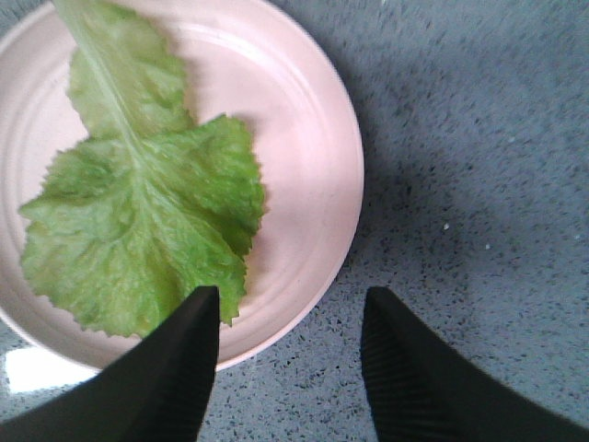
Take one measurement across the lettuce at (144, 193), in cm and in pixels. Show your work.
Real size ≈ 14.2 cm
Edges: (121, 335), (167, 53)
Apparent size = √((167 − 121)² + (335 − 53)²) = 286 px
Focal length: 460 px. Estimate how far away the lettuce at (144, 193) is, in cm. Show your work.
Depth = focal length × real size ÷ apparent size = 460 × 14.2 ÷ 286 = 22.8 cm
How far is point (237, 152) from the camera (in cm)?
22.7
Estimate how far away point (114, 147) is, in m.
0.226
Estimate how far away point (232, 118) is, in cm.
22.8
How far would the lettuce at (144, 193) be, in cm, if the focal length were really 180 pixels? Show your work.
Depth = focal length × real size ÷ apparent size = 180 × 14.2 ÷ 286 = 8.9 cm
